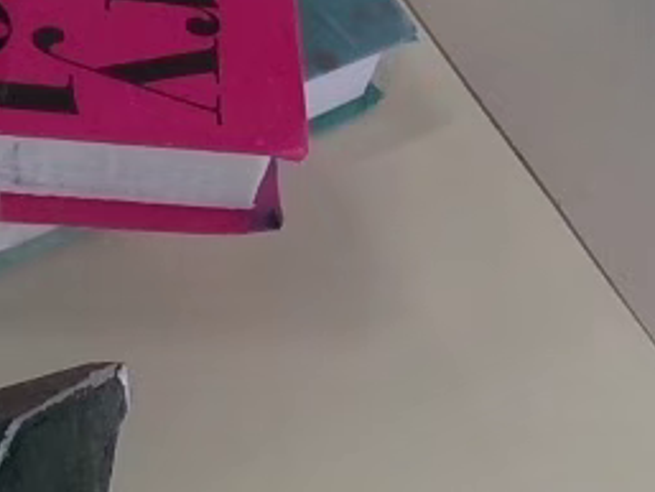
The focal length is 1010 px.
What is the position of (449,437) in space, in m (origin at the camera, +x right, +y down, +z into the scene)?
(0.030, 0.047, 0.245)

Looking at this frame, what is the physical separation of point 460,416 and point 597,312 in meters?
0.06

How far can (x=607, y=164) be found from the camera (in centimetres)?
30.9

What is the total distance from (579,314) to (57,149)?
6.05 inches

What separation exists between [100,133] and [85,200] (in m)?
0.02

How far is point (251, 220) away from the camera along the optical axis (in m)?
0.21

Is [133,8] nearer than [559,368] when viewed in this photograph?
Yes

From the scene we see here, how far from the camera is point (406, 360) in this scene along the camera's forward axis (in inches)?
9.91

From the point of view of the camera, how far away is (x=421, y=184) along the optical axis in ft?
0.93

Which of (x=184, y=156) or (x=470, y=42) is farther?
(x=470, y=42)

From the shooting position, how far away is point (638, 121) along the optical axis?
322mm

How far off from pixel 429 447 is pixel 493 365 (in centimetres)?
3.1

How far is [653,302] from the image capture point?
0.941 ft

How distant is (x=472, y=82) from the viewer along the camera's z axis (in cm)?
30.6

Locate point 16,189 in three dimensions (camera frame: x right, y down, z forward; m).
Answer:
(-0.059, -0.010, 0.194)

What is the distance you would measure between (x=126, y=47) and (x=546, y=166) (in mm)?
145

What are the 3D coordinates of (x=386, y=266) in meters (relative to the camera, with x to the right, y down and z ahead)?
(0.016, 0.006, 0.265)

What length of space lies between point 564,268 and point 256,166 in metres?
0.12

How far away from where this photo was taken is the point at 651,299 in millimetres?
286

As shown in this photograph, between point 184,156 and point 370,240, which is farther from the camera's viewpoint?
point 370,240

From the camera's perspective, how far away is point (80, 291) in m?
0.24
